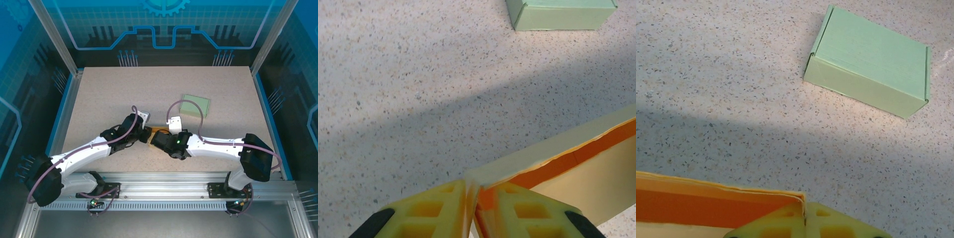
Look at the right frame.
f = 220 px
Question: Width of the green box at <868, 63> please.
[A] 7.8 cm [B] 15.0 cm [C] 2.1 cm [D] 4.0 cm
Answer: B

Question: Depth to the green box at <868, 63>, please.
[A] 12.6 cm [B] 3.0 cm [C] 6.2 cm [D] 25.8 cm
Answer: D

